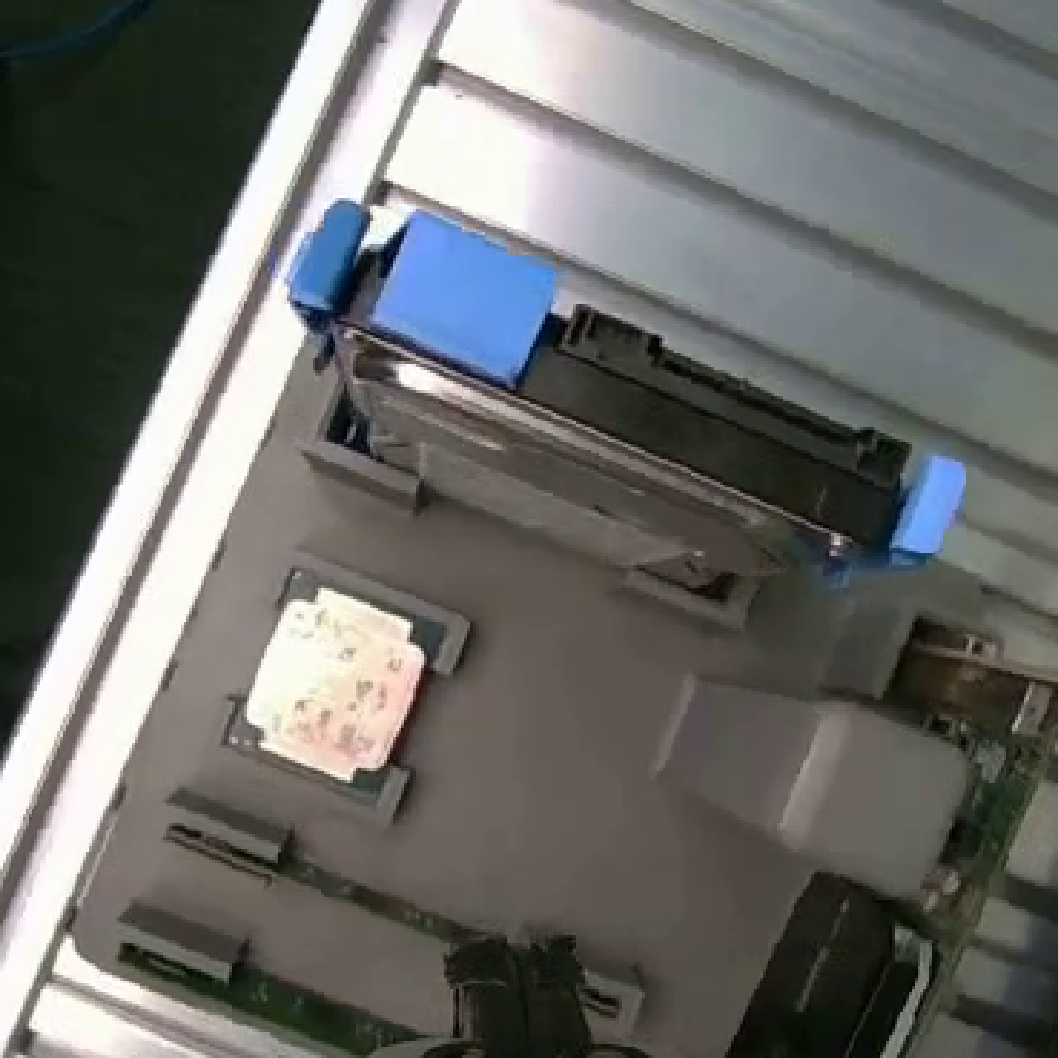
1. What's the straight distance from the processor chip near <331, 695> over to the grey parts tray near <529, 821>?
That's roughly 7.0 centimeters.
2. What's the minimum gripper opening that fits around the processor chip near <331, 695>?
Best guess: 4.4 centimeters.
